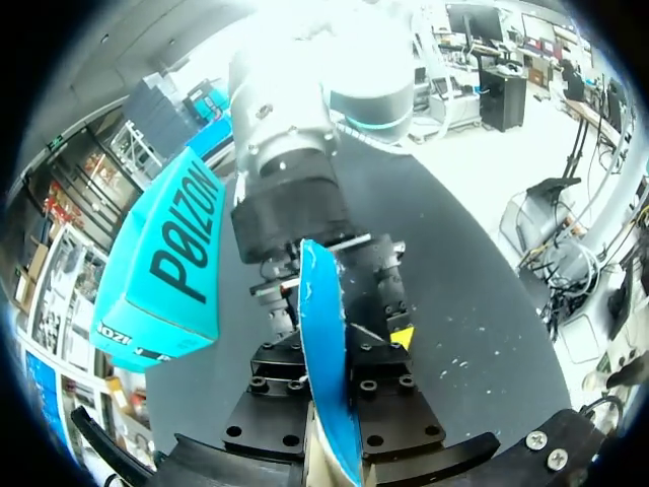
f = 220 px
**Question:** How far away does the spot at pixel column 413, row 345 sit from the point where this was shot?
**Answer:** 18.1 cm or so.

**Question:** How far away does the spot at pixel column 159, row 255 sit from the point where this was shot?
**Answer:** 21.6 cm or so.

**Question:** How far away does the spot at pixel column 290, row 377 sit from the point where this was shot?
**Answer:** 7.5 cm or so.

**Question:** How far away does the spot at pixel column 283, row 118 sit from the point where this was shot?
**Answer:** 13.9 cm or so.

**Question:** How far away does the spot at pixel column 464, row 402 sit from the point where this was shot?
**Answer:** 13.0 cm or so.

